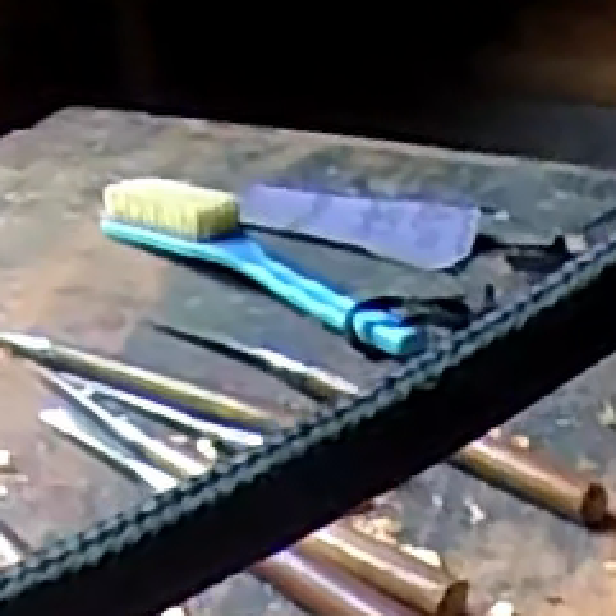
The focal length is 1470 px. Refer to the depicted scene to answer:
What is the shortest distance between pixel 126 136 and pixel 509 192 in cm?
26.0

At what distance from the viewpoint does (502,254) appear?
2.664 ft

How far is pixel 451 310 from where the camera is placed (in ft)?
2.335

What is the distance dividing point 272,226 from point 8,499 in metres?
0.291

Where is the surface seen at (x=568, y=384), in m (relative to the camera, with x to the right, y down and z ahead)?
(0.117, 0.034, 0.657)

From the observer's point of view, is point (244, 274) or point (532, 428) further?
point (244, 274)

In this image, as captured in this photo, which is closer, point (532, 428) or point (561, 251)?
point (532, 428)

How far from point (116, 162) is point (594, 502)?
0.476 meters

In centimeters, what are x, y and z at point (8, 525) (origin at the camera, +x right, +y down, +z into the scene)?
(-11.1, 8.1, 54.3)

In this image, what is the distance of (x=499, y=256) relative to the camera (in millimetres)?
808

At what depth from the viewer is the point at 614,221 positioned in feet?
2.853

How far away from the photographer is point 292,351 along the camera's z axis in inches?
27.13

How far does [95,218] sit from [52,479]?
288mm

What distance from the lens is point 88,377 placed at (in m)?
0.649

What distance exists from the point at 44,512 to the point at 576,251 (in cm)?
37.6

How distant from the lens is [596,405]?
642 mm

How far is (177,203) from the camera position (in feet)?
2.600

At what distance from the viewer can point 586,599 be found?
50.5cm

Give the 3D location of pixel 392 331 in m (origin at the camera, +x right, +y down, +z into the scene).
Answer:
(0.039, 0.011, 0.687)

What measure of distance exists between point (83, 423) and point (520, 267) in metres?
0.285
